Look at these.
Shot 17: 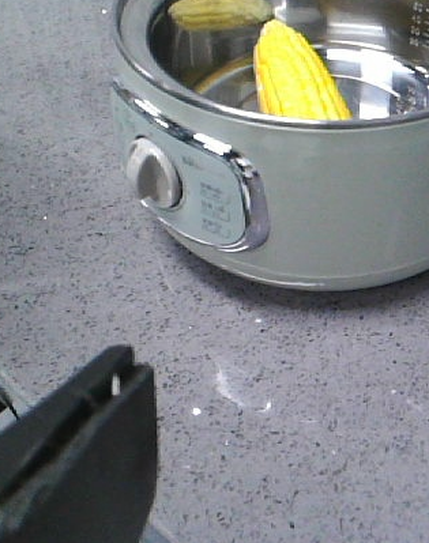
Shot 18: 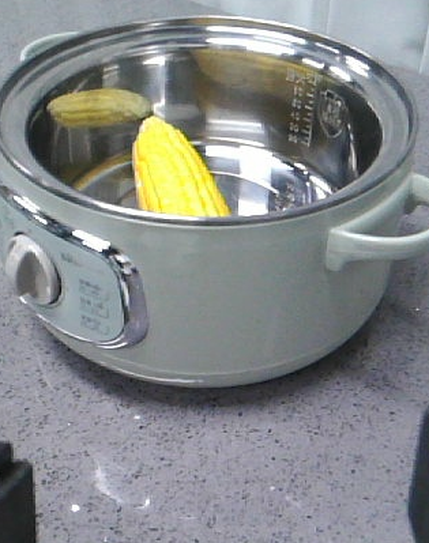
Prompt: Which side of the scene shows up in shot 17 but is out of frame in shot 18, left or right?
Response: Left

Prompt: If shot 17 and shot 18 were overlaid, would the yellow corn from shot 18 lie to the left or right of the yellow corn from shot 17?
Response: Left

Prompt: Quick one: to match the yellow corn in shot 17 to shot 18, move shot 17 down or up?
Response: Down

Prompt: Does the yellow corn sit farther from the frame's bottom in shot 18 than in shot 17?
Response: No

